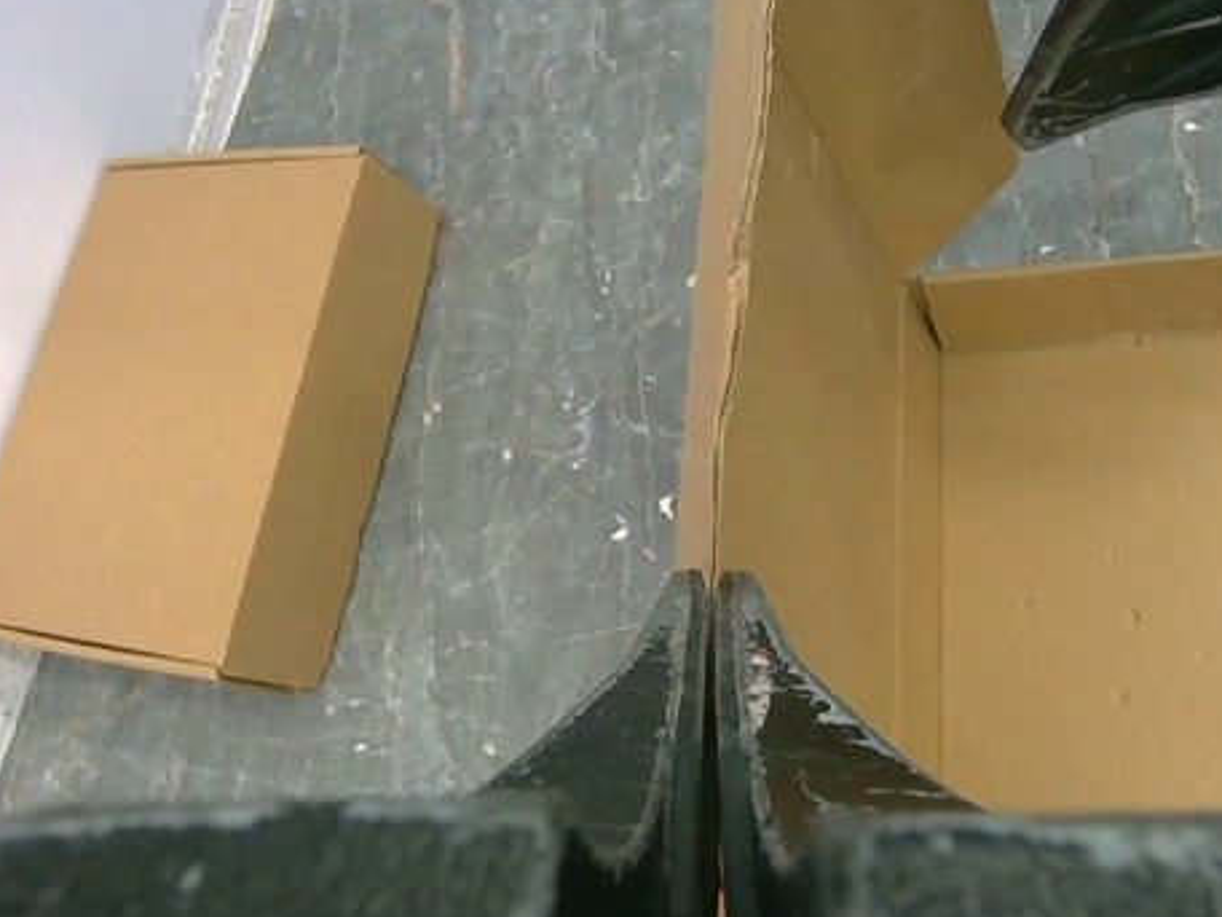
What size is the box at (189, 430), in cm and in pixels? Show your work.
Physical size ≈ 25.8 cm
Edges: (130, 663), (261, 154)
Size in the image = sqrt((261 - 130)^2 + (663 - 154)^2) = 526 px
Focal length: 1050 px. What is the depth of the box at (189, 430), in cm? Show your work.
Depth = focal length * physical size / size in the image = 1050 * 25.8 / 526 = 51.5 cm
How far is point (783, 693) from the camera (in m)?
0.098
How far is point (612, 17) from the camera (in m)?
0.568
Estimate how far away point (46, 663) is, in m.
0.564
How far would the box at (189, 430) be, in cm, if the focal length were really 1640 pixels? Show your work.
Depth = focal length * physical size / size in the image = 1640 * 25.8 / 526 = 80.4 cm
